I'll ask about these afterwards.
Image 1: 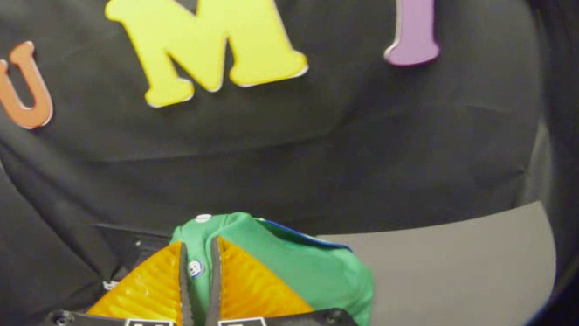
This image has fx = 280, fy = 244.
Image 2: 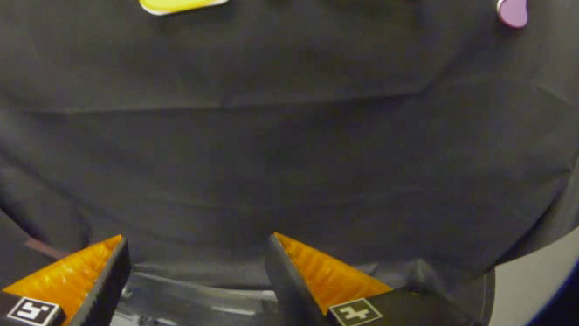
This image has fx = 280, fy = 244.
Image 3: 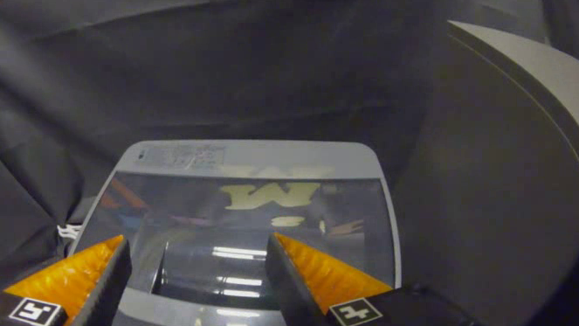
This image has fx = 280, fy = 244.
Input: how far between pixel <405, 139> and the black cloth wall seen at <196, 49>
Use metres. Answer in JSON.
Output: {"result_m": 0.626}
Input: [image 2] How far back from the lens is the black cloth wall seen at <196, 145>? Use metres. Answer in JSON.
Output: {"result_m": 0.463}
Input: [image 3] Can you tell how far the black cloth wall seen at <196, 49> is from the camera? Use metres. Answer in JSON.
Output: {"result_m": 0.509}
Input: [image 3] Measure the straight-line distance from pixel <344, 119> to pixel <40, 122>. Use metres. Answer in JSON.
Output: {"result_m": 0.879}
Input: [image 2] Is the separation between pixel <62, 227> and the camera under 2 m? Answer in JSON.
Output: {"result": true}
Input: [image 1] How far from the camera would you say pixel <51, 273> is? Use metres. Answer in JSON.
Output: {"result_m": 0.851}
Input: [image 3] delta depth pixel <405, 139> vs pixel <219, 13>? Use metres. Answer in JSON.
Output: {"result_m": 0.318}
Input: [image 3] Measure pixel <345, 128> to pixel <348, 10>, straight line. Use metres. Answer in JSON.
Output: {"result_m": 0.335}
